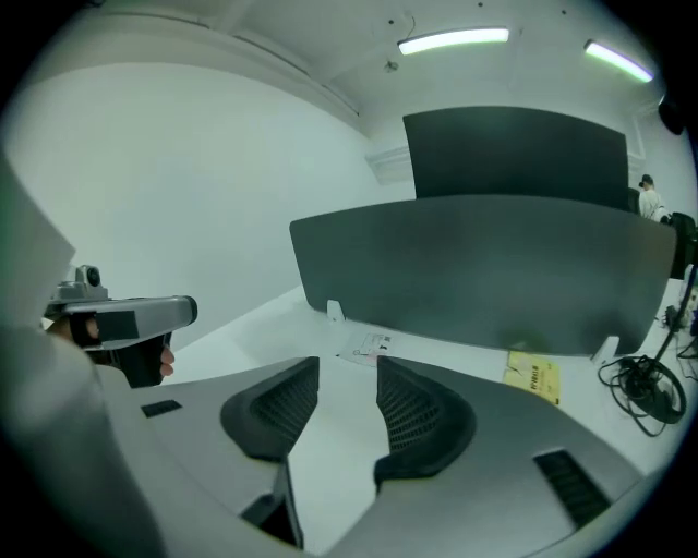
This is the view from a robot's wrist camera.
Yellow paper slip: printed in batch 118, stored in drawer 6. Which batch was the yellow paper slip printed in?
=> Batch 118
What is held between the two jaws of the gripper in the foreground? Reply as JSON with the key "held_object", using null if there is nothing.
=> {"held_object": null}
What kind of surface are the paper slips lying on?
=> They are lying on a white desk or tabletop.
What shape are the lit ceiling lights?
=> Long, narrow strips
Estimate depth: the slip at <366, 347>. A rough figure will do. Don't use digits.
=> thirty centimetres
